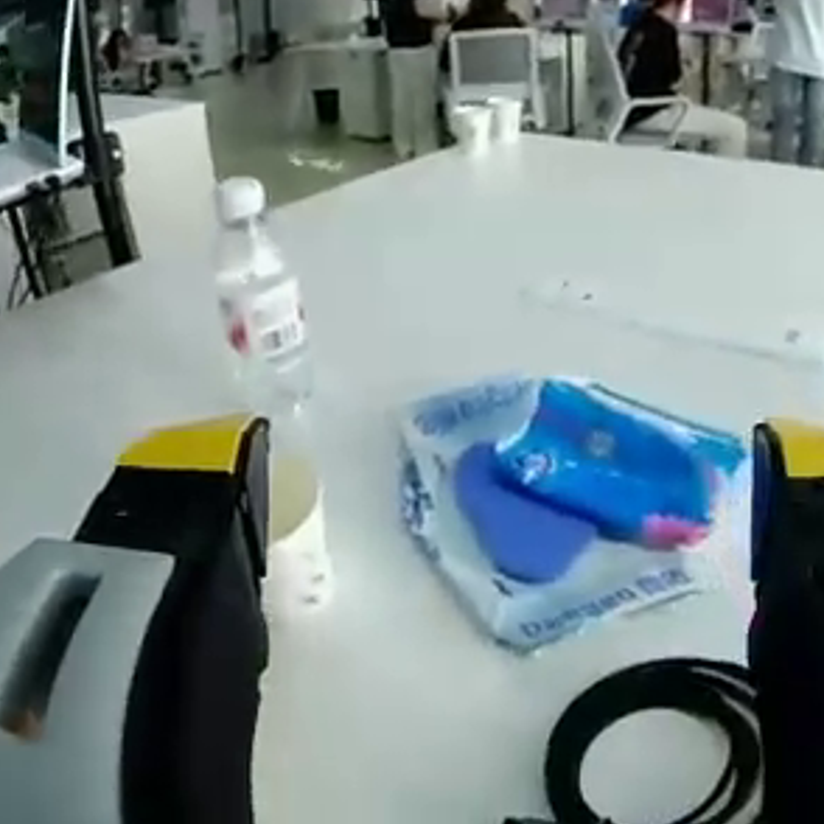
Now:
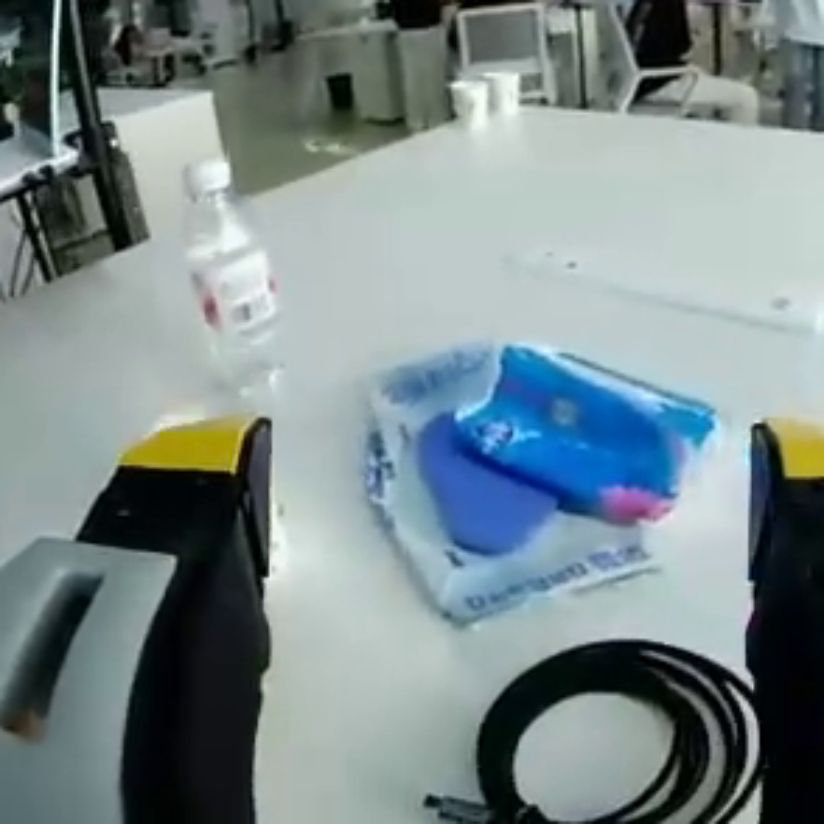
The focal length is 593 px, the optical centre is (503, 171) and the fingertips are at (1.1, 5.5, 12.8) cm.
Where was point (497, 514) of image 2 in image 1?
[539, 542]
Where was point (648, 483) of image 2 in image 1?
[684, 511]
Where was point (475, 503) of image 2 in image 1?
[516, 532]
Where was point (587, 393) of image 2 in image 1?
[623, 425]
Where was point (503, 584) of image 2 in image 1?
[556, 610]
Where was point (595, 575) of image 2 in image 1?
[643, 599]
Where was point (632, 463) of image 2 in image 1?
[667, 492]
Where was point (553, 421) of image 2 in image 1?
[589, 452]
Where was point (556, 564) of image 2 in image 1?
[603, 590]
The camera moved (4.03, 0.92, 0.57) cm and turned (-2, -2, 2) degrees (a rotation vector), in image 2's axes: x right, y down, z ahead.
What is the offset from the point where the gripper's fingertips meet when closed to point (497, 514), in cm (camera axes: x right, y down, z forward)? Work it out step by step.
Match in image 1: (539, 542)
Lens distortion: too large to triangulate
Depth by eye ≈ 27.4 cm
Right of the camera ≈ -0.3 cm
Down from the camera ≈ 18.1 cm
From the fingertips = (right, down, depth) - fingertips = (-0.3, 18.1, 27.4) - (1.1, 5.5, 12.8) = (-1.4, 12.6, 14.6) cm
Between the fingers? no
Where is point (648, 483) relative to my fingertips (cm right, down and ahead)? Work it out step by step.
Match in image 1: (684, 511)
Lens distortion: too large to triangulate
Depth by eye ≈ 27.2 cm
Right of the camera ≈ 7.6 cm
Down from the camera ≈ 16.3 cm
From the fingertips = (right, down, depth) - fingertips = (7.6, 16.3, 27.2) - (1.1, 5.5, 12.8) = (6.5, 10.8, 14.4) cm
Between the fingers? no
